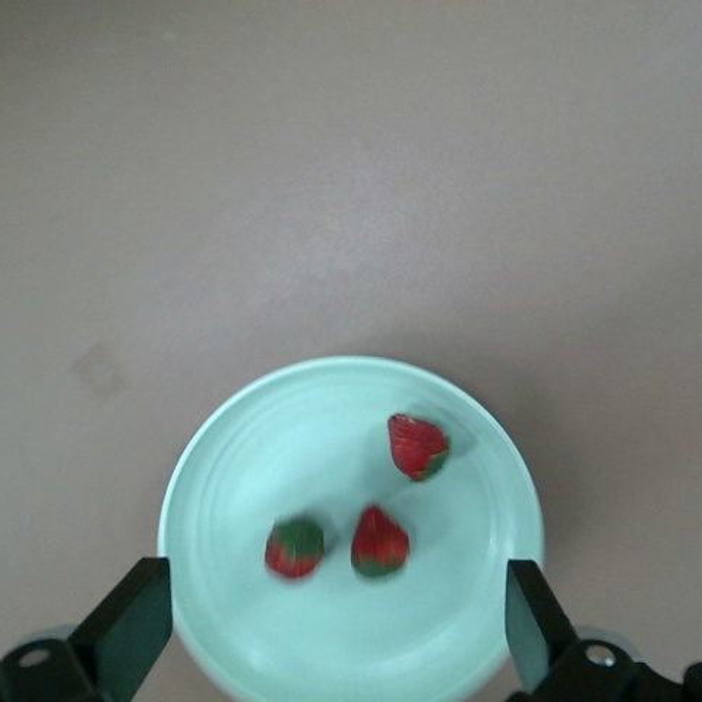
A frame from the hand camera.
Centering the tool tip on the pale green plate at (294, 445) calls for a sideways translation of 3.5 centimeters to the left.
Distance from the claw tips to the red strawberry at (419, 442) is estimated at 12.9 centimeters.
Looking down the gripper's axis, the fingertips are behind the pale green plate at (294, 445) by 14.7 centimeters.
